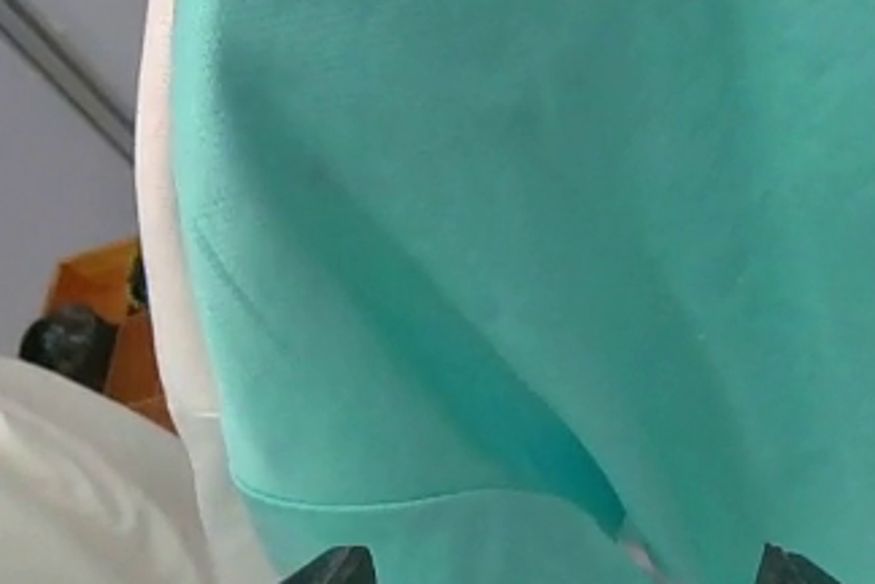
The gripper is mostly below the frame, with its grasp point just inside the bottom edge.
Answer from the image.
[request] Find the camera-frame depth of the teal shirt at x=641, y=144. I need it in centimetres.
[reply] Approximately 24.1 cm.
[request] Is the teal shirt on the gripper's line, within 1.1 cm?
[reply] No.
